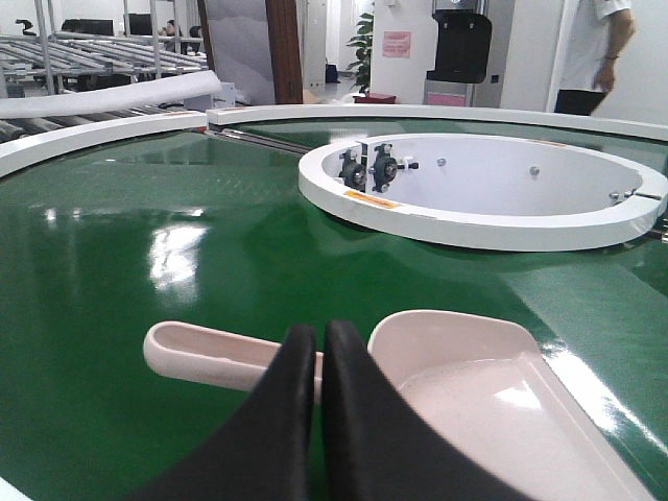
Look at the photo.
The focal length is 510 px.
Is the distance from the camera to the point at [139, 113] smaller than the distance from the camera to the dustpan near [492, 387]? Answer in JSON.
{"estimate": false}
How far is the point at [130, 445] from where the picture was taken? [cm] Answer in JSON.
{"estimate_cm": 32.2}
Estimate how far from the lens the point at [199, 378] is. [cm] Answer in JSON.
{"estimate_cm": 26.5}
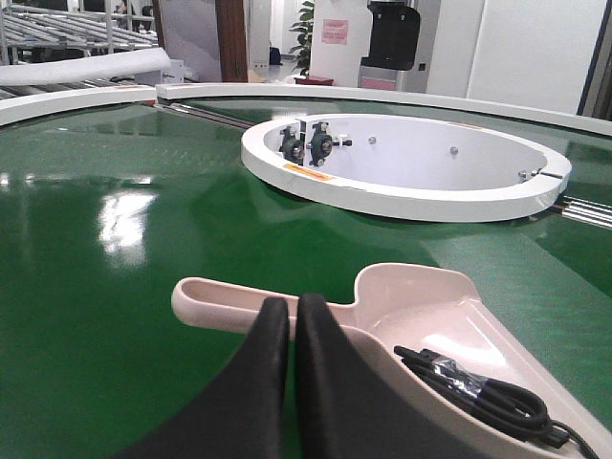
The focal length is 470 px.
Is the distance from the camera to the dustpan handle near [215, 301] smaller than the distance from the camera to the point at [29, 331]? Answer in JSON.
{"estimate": true}
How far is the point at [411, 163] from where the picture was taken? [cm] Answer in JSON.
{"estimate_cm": 116.6}
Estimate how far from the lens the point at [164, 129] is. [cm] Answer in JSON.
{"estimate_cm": 102.2}
